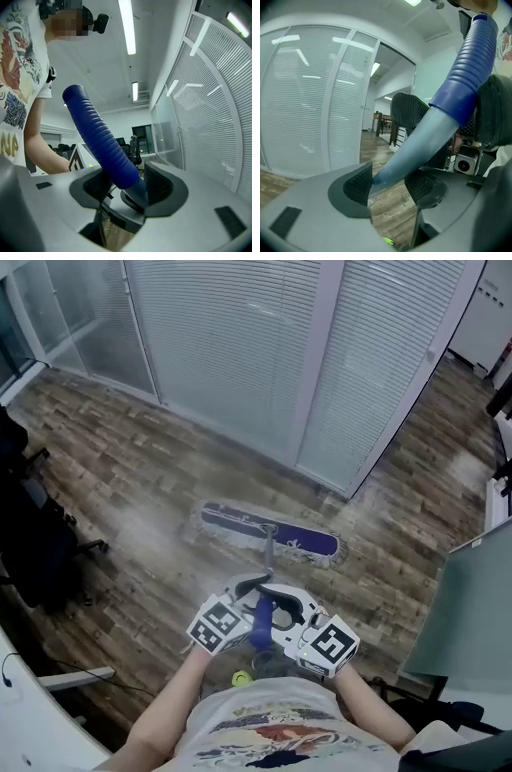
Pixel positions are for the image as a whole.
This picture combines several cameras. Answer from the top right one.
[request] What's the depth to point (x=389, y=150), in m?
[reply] 2.59
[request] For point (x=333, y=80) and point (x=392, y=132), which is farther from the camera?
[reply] point (x=392, y=132)
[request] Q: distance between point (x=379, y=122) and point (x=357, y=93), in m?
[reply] 3.30
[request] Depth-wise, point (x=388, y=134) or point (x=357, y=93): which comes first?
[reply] point (x=357, y=93)
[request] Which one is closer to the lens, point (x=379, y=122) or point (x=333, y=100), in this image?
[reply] point (x=333, y=100)
